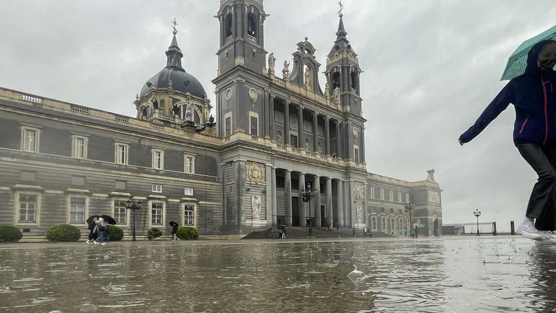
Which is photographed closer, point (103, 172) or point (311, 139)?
point (103, 172)

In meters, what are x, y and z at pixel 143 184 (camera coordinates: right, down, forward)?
(-9.53, 1.98, 30.02)

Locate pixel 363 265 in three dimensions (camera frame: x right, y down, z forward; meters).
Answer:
(0.88, 1.11, 4.43)

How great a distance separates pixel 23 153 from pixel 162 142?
31.6 feet

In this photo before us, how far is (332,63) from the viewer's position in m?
50.3

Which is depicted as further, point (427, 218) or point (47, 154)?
point (427, 218)

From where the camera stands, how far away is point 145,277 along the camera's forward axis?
137 inches

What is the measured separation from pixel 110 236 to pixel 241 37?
20.3 meters

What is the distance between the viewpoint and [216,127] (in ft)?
126

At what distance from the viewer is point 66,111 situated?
88.5 feet

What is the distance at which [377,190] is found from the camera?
5788cm

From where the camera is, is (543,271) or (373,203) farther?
(373,203)

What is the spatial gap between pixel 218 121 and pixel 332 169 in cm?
1374

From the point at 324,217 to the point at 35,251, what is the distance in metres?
35.7

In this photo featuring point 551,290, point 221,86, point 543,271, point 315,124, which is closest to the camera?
point 551,290

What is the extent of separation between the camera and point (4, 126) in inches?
942

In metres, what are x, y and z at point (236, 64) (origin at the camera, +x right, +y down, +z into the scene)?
(-3.50, -7.82, 35.70)

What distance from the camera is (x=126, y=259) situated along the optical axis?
615 cm

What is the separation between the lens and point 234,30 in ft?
122

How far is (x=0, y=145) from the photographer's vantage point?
23.7 metres

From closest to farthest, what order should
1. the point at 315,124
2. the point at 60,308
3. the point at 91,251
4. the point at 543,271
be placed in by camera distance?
1. the point at 60,308
2. the point at 543,271
3. the point at 91,251
4. the point at 315,124

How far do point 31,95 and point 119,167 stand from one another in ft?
22.8

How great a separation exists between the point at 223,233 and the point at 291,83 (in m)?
16.5
